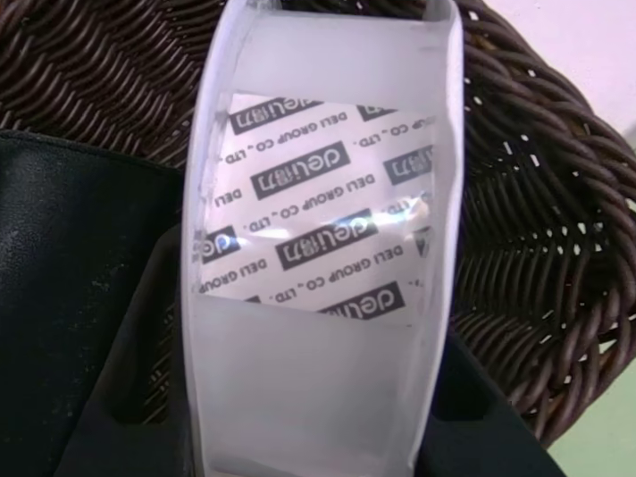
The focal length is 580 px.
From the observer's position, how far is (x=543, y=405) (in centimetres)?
15.3

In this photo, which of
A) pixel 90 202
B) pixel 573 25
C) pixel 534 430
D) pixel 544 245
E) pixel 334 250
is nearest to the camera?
pixel 334 250

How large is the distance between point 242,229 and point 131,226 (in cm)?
13.7

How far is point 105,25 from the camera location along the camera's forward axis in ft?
0.66

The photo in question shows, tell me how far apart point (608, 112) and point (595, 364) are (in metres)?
0.16

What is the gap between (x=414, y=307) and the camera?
0.271ft

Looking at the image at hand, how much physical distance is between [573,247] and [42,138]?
0.18 m

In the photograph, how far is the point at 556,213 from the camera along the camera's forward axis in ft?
0.58

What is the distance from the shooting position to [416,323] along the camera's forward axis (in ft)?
0.27

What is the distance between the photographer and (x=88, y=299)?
0.20m

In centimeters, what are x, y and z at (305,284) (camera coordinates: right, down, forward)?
(-0.2, 0.7, 8.2)

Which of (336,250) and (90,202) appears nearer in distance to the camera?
(336,250)

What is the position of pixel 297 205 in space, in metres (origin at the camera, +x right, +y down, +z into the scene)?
(-0.003, -0.005, 0.083)

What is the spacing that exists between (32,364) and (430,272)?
0.16 meters

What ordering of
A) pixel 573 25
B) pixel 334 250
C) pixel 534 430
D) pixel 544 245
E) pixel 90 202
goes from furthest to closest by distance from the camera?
pixel 573 25 → pixel 90 202 → pixel 544 245 → pixel 534 430 → pixel 334 250

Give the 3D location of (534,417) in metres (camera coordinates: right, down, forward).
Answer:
(0.054, 0.045, 0.152)

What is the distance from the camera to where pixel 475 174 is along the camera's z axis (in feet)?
0.65

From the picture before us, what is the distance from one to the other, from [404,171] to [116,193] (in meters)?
0.15

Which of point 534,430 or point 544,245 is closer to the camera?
point 534,430

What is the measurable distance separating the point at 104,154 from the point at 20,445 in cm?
10.9

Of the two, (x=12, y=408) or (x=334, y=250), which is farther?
(x=12, y=408)

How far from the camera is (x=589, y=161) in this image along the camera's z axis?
0.533 ft

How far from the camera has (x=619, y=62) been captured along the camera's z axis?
282 millimetres
